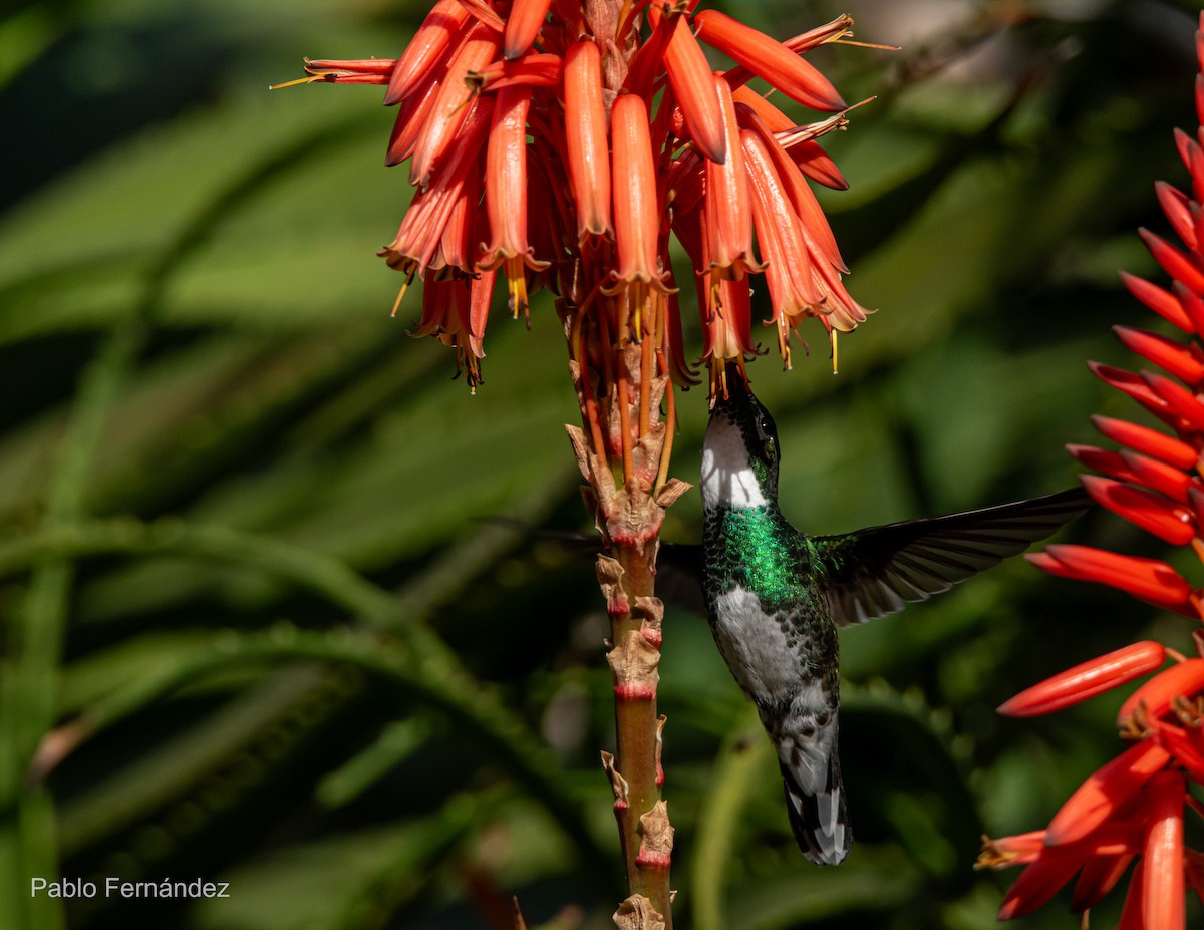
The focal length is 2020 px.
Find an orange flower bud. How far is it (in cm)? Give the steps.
Pixel: (586, 138)
Opposite edges: (579, 42), (594, 235)
Span in pixels = √((594 − 579)² + (235 − 42)²) = 194 px
Physical span ≈ 3.0 cm
Distance = focal length × physical span ÷ span in pixels = 2020 × 3.0 ÷ 194 = 31.2 cm
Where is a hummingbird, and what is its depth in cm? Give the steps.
Pixel: (820, 595)
Opposite edges: (744, 378), (806, 856)
Span in pixels = √((806 − 744)² + (856 − 378)²) = 482 px
Physical span ≈ 10.3 cm
Distance = focal length × physical span ÷ span in pixels = 2020 × 10.3 ÷ 482 = 43.2 cm
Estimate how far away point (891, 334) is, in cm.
59.3
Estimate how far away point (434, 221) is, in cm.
33.5
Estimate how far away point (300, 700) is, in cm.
60.8
